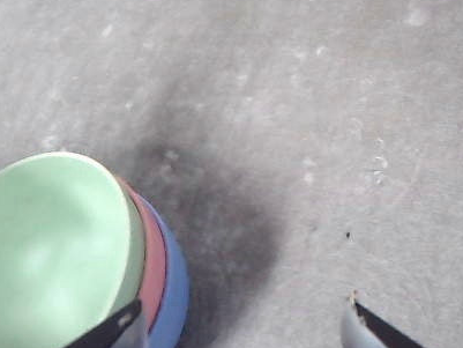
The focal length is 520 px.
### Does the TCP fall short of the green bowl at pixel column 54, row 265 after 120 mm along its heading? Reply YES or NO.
YES

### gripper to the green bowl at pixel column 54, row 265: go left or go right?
left

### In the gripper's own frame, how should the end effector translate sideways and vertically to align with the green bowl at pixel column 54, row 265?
left by 126 mm / down by 86 mm

